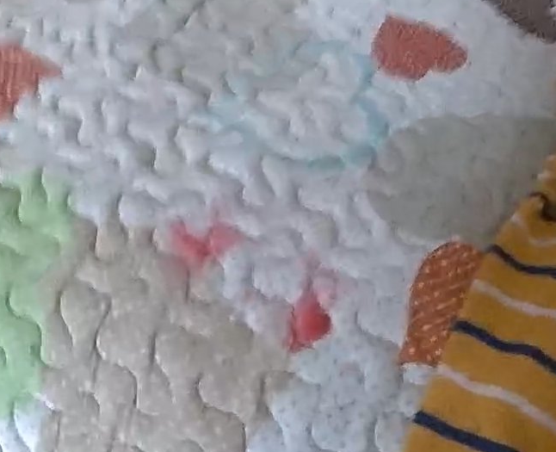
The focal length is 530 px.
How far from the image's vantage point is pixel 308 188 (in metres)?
0.240

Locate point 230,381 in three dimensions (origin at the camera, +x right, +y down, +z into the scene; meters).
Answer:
(-0.019, 0.056, 0.190)

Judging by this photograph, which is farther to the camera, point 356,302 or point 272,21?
point 272,21

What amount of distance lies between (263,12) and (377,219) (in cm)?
16.1

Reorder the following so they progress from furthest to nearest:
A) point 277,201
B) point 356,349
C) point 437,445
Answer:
1. point 277,201
2. point 356,349
3. point 437,445

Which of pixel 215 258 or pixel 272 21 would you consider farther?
pixel 272 21

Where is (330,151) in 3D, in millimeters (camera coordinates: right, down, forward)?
(24, -36, 253)

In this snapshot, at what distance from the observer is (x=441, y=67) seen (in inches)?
11.74

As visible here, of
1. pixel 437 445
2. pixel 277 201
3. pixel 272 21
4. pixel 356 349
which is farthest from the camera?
pixel 272 21

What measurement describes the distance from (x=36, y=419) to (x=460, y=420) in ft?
0.537

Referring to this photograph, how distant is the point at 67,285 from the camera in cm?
20.4

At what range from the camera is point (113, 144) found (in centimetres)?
24.3

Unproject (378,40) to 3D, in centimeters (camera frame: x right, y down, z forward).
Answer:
(5.4, -11.4, 30.6)

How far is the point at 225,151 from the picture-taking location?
0.248m

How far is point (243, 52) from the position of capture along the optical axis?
11.31 inches

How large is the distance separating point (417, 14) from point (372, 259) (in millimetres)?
193

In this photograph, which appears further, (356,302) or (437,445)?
(356,302)

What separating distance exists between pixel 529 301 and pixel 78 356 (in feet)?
0.605

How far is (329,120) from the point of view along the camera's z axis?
10.42 inches

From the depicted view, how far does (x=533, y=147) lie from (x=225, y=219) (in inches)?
6.72

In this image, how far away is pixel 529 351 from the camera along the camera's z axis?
0.189 m

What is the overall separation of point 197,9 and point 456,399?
10.28 inches

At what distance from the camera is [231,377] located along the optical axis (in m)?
0.191
